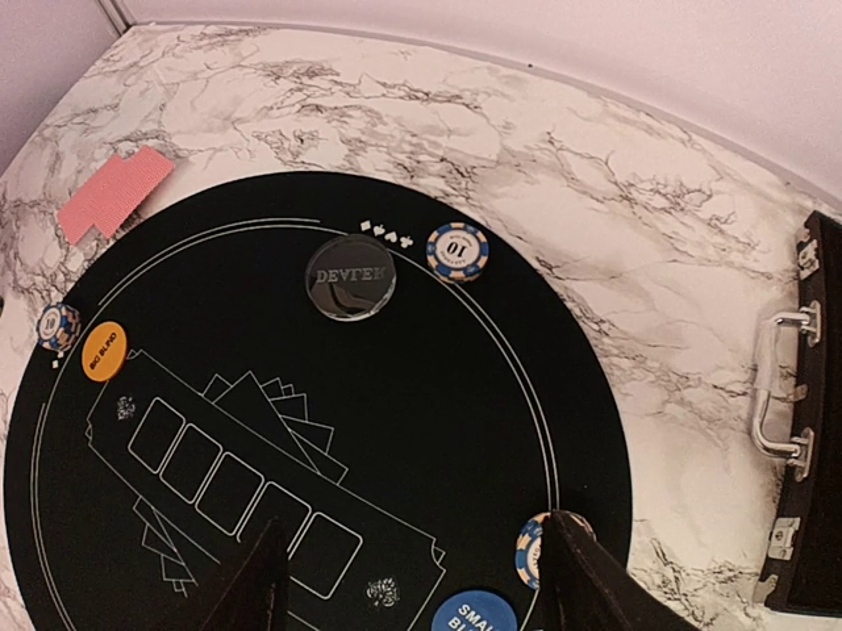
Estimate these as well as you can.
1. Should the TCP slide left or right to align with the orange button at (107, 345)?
For the orange button at (107, 345), it's left.
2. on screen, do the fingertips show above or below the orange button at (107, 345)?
In the 2D image, the fingertips are below the orange button at (107, 345).
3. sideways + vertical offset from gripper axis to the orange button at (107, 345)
Go 237 millimeters left and 67 millimeters down.
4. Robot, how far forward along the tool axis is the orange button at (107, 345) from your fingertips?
Close to 199 millimeters.
